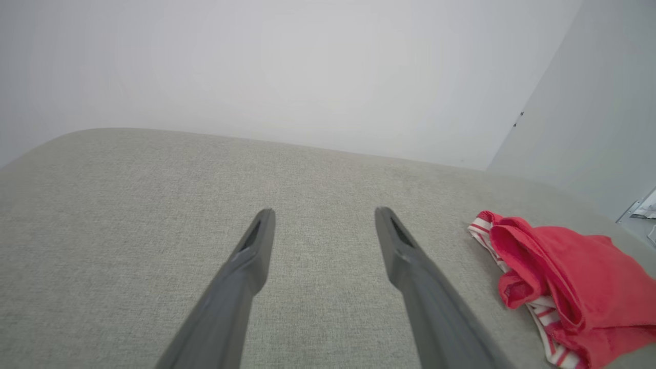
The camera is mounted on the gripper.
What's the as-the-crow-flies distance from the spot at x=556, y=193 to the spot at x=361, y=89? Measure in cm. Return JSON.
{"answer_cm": 49.1}

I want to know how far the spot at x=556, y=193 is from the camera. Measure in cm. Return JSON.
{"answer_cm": 52.6}

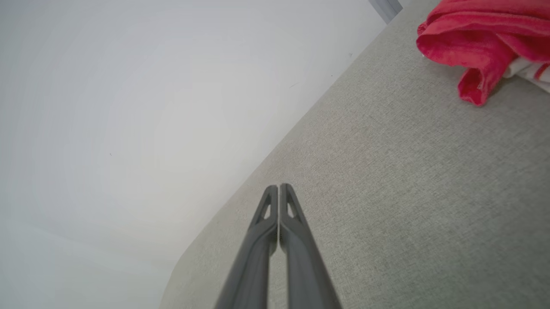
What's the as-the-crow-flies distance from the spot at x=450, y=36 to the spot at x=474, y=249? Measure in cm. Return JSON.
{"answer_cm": 15.9}

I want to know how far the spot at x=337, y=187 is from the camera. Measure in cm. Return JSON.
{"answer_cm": 23.0}

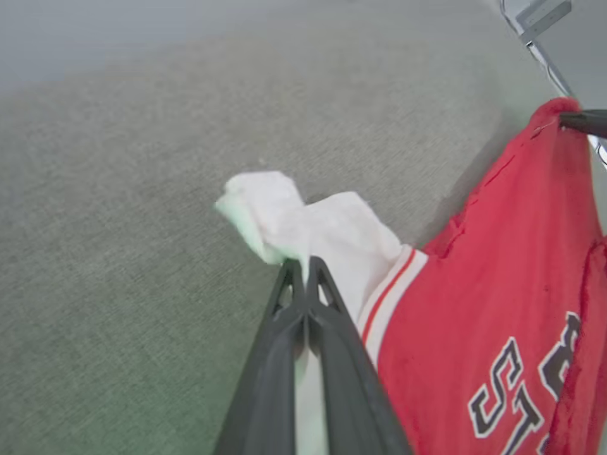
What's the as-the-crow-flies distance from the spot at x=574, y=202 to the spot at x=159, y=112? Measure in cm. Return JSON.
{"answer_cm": 36.7}

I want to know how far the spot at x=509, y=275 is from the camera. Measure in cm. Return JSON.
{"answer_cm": 22.2}

